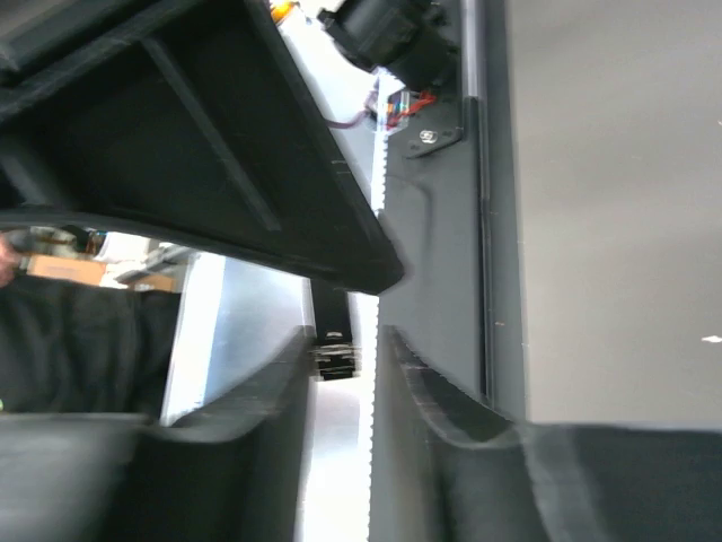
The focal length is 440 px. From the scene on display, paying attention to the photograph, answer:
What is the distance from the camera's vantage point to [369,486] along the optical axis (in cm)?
41.3

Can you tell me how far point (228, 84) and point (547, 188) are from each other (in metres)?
0.325

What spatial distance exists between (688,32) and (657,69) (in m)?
0.029

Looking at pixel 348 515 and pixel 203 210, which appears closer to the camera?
pixel 203 210

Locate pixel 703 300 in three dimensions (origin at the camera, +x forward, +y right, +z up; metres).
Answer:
(0.271, 0.213, -0.016)

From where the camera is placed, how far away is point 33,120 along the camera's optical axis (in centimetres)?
9.1

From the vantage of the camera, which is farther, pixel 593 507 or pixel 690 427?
pixel 690 427

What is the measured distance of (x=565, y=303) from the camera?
0.332 m

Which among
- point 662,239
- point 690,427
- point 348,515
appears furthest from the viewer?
point 348,515

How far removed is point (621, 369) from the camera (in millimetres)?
294

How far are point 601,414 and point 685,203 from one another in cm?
15.1

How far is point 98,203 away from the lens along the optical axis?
100 mm

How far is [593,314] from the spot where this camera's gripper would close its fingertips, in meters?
0.239

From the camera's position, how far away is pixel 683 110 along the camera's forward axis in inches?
12.00

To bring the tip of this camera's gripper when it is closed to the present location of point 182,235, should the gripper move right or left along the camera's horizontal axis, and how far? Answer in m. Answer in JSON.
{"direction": "left", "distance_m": 0.038}

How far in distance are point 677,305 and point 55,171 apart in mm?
330

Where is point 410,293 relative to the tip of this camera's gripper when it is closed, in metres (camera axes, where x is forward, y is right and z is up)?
(0.288, 0.052, 0.002)

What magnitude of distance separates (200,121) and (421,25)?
0.383 meters

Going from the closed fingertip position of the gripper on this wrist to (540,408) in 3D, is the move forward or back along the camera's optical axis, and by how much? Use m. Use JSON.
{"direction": "forward", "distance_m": 0.177}

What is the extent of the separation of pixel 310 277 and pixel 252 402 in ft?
0.129

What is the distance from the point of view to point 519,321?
355mm

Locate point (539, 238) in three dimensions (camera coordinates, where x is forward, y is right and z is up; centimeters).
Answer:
(36.0, 14.6, 2.9)

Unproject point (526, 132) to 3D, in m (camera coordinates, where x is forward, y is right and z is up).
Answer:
(0.393, 0.148, 0.127)

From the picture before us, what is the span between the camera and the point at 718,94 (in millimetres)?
292

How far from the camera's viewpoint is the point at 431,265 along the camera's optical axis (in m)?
0.426

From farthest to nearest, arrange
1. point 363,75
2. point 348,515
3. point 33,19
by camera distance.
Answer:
point 363,75 > point 348,515 > point 33,19
